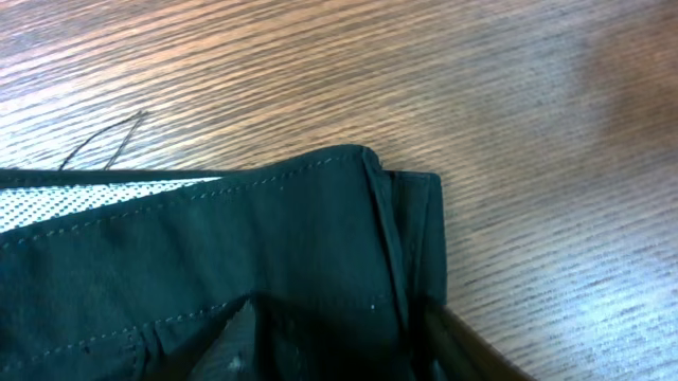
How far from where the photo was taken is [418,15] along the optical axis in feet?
0.378

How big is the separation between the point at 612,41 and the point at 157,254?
170 millimetres

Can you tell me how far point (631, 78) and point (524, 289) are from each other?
0.279 ft

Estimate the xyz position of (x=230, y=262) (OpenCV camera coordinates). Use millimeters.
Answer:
(-33, 22, 104)

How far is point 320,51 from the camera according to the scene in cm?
11.3

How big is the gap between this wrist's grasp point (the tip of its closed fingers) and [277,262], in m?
0.024

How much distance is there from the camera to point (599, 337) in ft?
0.399

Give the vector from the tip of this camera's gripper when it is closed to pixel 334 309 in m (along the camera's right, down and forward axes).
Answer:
(-0.001, 0.002, 0.009)

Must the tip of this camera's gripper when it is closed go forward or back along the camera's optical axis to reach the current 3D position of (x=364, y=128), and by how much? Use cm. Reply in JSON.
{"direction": "forward", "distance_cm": 1.9}

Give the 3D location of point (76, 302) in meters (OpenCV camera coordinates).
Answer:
(-0.078, 0.033, 0.101)

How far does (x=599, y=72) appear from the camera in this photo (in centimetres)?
12.1

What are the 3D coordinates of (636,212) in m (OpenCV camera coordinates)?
(0.107, 0.007, 0.123)

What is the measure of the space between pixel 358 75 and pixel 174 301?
3.60 inches

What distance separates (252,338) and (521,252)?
9.3 centimetres

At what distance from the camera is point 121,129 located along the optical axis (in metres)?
0.108

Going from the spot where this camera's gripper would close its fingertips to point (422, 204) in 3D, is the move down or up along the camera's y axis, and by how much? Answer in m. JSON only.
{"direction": "up", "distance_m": 0.029}

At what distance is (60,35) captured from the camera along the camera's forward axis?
106 mm

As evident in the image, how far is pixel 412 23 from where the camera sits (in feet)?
0.378

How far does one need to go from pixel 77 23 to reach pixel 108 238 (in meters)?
0.068

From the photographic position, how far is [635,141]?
4.82 inches

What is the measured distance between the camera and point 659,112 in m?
0.123

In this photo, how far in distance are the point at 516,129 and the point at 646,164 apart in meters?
0.051
